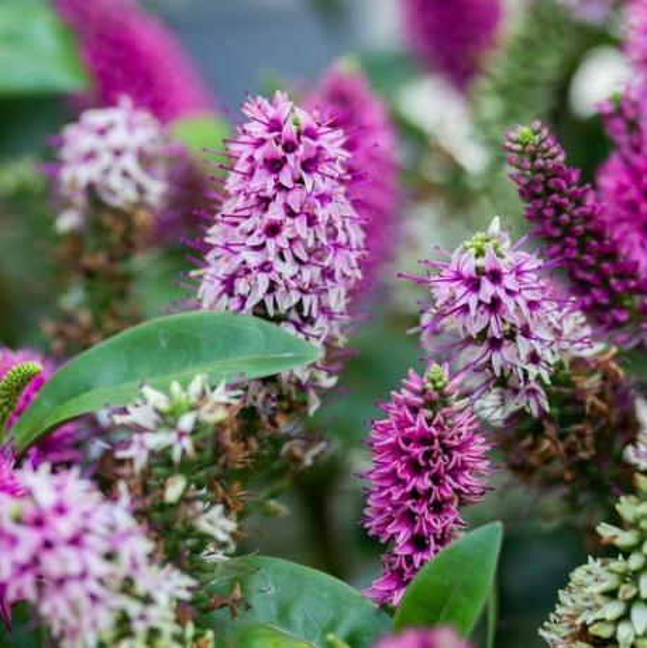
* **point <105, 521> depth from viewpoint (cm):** 39.3
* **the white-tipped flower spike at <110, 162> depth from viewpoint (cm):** 58.2
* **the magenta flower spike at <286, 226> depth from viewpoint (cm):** 44.3
